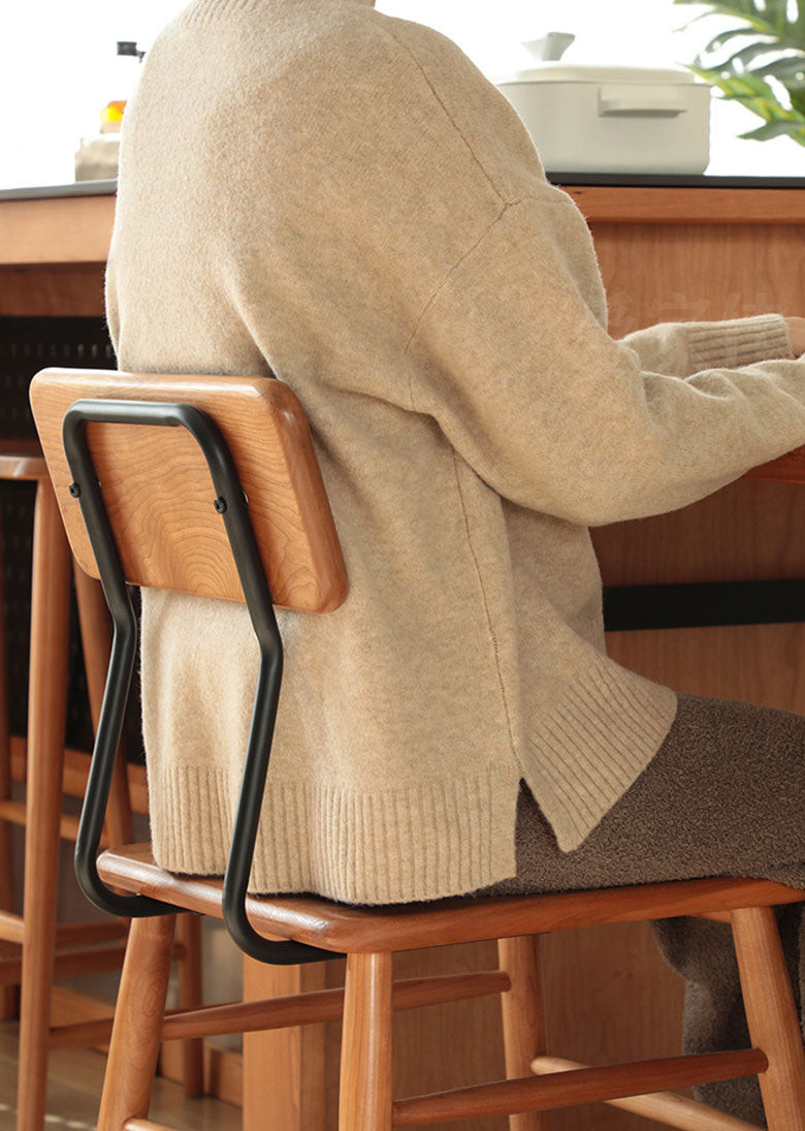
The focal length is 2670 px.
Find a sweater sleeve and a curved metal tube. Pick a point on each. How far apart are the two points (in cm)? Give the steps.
Sweater sleeve: pixel (711, 344), depth ≈ 240.5 cm
Curved metal tube: pixel (126, 666), depth ≈ 233.9 cm
Difference in the image plane ≈ 59.6 cm
Depth difference = 240.5 − 233.9 = 6.6 cm
Total distance = √(difference in the image plane² + depth difference²) = √(59.6² + 6.6²) = 60.0 cm
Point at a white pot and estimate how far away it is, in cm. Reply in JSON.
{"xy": [613, 117], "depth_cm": 285.9}
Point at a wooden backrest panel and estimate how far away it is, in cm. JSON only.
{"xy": [185, 484], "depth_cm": 221.4}
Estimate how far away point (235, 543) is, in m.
2.150
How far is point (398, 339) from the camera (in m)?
2.154
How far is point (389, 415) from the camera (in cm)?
217.4
